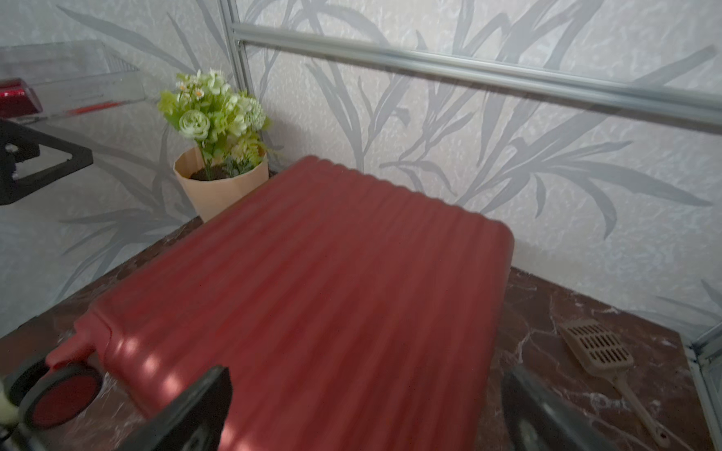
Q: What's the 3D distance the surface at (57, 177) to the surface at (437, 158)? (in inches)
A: Roughly 24.3in in a straight line.
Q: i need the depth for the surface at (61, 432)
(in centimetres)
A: I'd say 41.5cm.
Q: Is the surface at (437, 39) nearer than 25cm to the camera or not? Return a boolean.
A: False
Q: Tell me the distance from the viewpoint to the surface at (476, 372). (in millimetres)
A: It's 252mm away.
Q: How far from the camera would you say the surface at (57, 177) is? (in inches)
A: Around 10.2in.
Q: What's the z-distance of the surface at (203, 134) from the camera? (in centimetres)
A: Estimated at 53.5cm.
